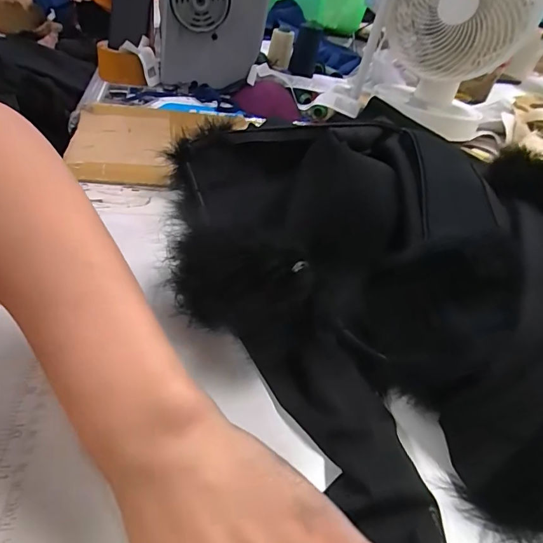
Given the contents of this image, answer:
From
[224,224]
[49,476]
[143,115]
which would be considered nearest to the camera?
[49,476]

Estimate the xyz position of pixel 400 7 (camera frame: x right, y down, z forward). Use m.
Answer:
(0.207, -0.432, 0.667)

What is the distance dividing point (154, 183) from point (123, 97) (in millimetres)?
313

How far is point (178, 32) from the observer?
67.1cm

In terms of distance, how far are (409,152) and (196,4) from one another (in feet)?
1.457

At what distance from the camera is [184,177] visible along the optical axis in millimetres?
467

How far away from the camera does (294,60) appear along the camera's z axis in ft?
2.712

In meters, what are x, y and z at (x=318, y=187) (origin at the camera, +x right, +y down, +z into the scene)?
(0.047, -0.088, 0.432)

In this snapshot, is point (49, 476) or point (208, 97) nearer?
point (49, 476)

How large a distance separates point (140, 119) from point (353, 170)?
15.48 inches

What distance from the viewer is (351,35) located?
144.3 cm

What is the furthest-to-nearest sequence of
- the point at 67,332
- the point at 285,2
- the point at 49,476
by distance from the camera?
the point at 285,2
the point at 49,476
the point at 67,332

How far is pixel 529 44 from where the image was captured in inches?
47.64

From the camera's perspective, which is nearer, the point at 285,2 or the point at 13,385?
the point at 13,385

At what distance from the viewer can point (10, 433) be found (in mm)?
249

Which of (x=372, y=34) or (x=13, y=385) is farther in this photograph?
(x=372, y=34)

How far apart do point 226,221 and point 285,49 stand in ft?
1.902

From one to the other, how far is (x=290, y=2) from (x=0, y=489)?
4.528 feet

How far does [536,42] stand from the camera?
1.210 m

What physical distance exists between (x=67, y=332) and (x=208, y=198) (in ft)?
0.984

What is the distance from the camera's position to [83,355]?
0.186 metres

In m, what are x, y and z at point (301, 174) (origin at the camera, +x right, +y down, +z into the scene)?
(0.030, -0.105, 0.442)

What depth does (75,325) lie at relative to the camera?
0.624 feet
